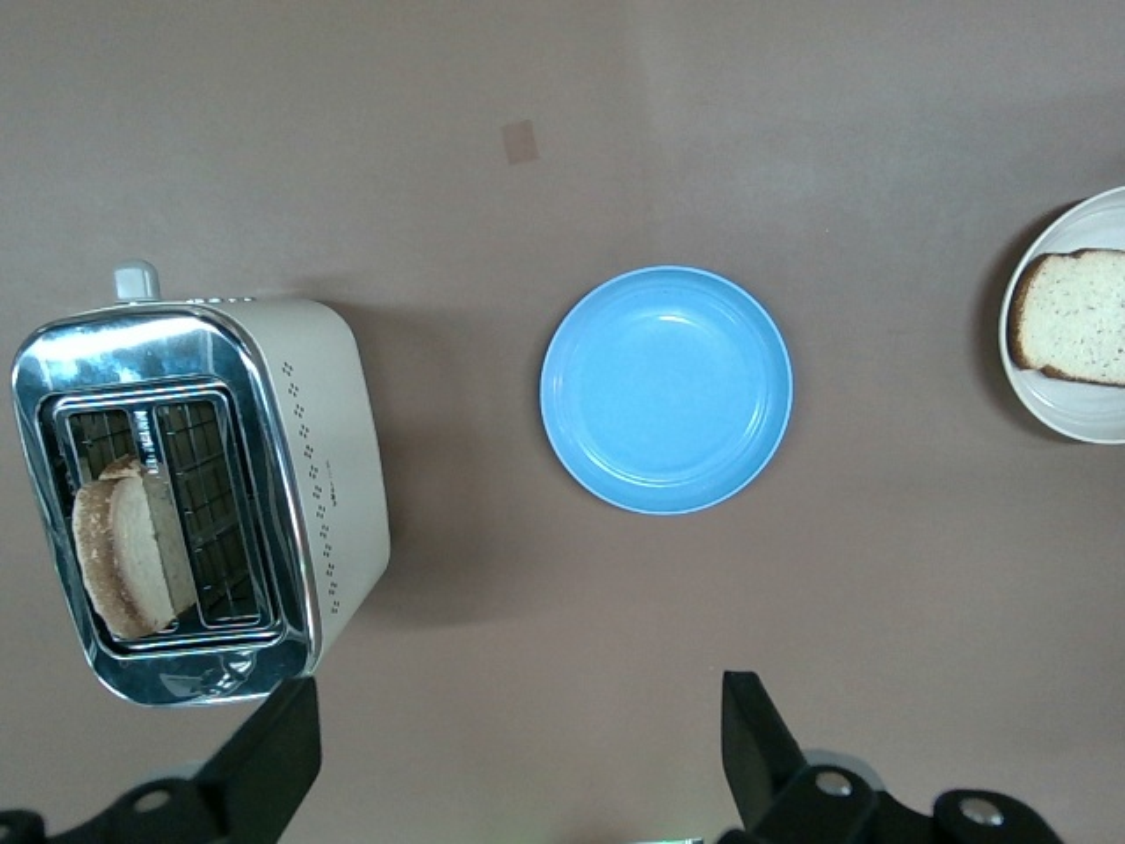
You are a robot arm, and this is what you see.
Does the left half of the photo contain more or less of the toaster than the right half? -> more
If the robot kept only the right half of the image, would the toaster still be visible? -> no
